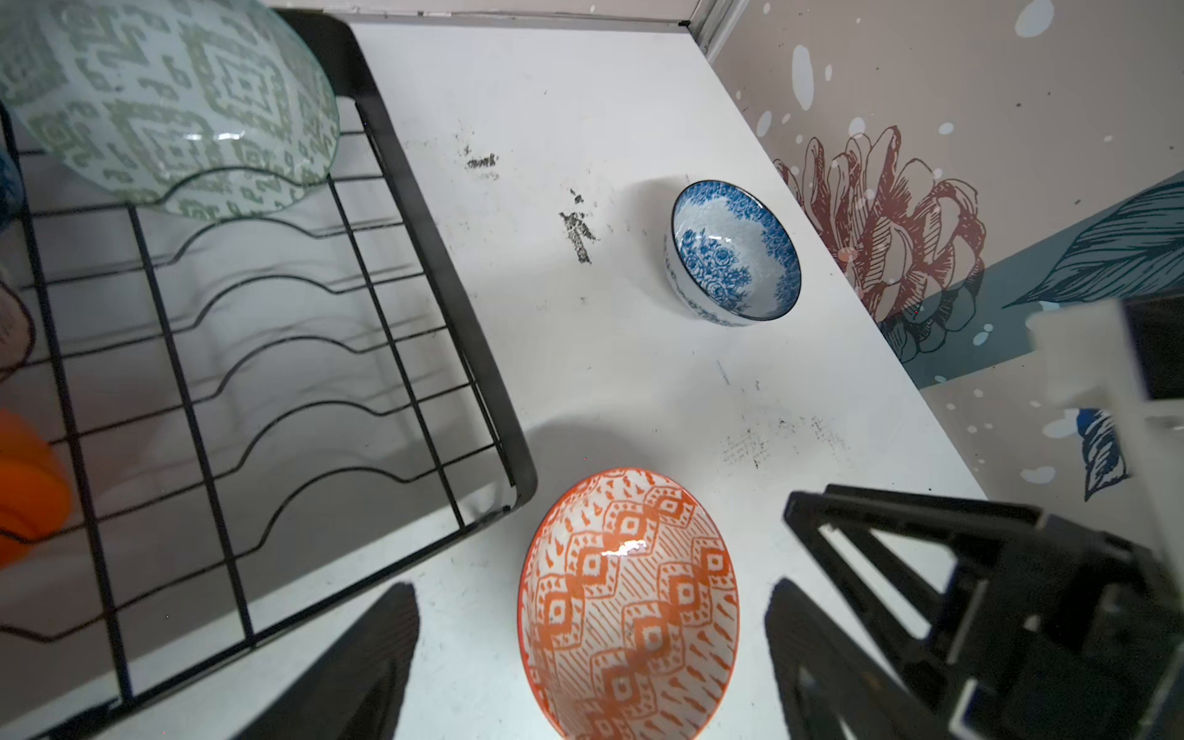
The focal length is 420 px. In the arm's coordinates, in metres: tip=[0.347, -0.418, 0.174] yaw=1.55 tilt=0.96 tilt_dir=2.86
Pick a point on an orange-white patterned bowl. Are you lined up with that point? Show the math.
Orange-white patterned bowl: pixel (626, 592)
Going straight down, the gripper lands at: (483, 586)
Offset right in the picture ≈ 0.084 m
Offset up in the picture ≈ -0.004 m
Picture right, in the arm's axes = (cos(yaw), sin(yaw)) = (cos(1.55), sin(1.55)) = (0.021, 1.000)
Picture up, in the arm's axes = (-sin(yaw), cos(yaw)) = (-1.000, 0.021)
Move = offset right × picture right + offset up × picture up = 0.084 × (0.021, 1.000) + (-0.004) × (-1.000, 0.021) = (0.006, 0.084) m
Target = tip + move = (0.347, -0.418) + (0.006, 0.084) = (0.353, -0.334) m
Distance to move = √(0.006² + 0.084²) = 0.084 m
Lined up (within 0.02 m)? 0.084 ≥ 0.02, so no
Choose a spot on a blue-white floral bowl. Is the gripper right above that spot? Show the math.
Blue-white floral bowl: pixel (734, 271)
Going straight down, the gripper lands at: (483, 586)
Offset right in the picture ≈ 0.190 m
Offset up in the picture ≈ 0.230 m
Picture right, in the arm's axes = (cos(yaw), sin(yaw)) = (cos(1.55), sin(1.55)) = (0.021, 1.000)
Picture up, in the arm's axes = (-sin(yaw), cos(yaw)) = (-1.000, 0.021)
Move = offset right × picture right + offset up × picture up = 0.190 × (0.021, 1.000) + 0.230 × (-1.000, 0.021) = (-0.226, 0.195) m
Target = tip + move = (0.347, -0.418) + (-0.226, 0.195) = (0.121, -0.223) m
Distance to move = √((-0.226)² + 0.195²) = 0.298 m
Lined up (within 0.02 m)? 0.298 ≥ 0.02, so no
